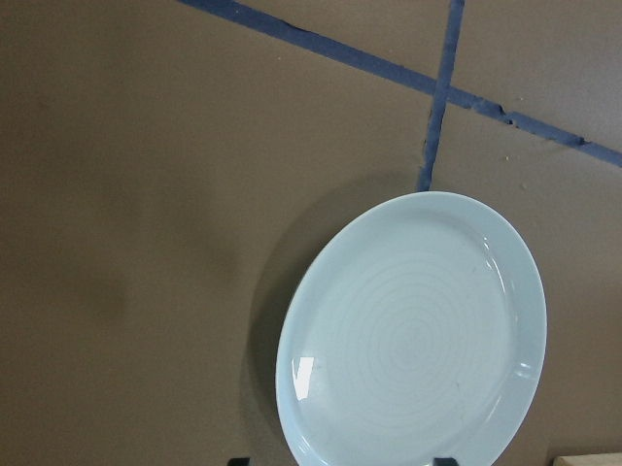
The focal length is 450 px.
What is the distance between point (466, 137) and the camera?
286 mm

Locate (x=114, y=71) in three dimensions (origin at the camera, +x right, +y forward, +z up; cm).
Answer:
(-8.9, 20.4, 7.4)

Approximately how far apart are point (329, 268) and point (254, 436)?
3.97 inches

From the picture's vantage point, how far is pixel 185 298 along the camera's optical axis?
0.226m

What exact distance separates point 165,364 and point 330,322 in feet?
0.297

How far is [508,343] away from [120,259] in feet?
0.836

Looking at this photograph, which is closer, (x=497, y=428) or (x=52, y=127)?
(x=52, y=127)

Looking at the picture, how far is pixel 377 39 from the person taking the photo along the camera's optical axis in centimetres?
25.6

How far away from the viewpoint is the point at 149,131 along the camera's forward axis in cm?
21.2

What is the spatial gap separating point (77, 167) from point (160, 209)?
0.040 metres

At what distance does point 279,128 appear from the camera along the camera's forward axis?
0.779 ft

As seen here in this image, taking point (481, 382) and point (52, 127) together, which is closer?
point (52, 127)

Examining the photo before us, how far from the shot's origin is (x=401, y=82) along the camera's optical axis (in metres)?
0.264

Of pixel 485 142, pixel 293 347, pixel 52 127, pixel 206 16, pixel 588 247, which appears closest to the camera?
pixel 52 127

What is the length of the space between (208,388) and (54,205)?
0.381 ft

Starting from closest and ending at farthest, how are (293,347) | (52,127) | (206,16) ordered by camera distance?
(52,127) < (206,16) < (293,347)

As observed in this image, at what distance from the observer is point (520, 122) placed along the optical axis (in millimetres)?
304

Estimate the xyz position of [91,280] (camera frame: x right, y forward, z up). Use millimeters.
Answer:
(-101, 208, -20)

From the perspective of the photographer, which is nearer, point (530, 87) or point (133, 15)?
point (133, 15)

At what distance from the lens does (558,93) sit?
0.315 metres

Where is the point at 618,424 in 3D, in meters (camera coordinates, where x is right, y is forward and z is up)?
(0.258, 0.376, -0.159)

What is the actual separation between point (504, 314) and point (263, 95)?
0.215m

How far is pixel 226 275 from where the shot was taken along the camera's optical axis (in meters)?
0.233
